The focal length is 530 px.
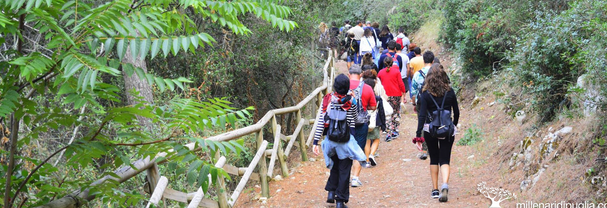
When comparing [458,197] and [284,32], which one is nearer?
[458,197]

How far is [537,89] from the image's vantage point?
26.1 feet

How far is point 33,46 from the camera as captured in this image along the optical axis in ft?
33.5

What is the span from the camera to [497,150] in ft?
28.4

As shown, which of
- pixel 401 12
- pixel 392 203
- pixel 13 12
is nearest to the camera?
pixel 13 12

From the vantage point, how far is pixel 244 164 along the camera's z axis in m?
11.5

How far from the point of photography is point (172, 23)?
3727 millimetres

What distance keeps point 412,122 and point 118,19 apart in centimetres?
1094

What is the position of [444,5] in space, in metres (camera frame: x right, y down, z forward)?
(5.27, -3.70, 19.69)

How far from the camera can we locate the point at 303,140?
10.3 metres

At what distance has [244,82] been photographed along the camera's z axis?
13.6 meters

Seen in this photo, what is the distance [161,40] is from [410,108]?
42.4 feet

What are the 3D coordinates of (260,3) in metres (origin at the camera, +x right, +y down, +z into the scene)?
(-0.34, -0.80, 4.21)

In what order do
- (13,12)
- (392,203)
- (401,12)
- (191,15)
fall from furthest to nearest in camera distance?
(401,12) → (191,15) → (392,203) → (13,12)

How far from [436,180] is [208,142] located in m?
4.62

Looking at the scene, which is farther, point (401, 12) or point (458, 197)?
point (401, 12)

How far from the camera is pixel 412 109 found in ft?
49.0

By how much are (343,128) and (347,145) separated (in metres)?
0.24

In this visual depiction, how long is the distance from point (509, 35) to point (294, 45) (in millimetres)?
5281

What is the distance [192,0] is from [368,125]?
5.66 meters

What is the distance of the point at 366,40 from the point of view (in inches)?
639

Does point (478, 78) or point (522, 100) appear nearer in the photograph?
point (522, 100)

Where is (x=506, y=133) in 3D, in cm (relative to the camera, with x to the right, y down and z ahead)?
(357, 51, 922)
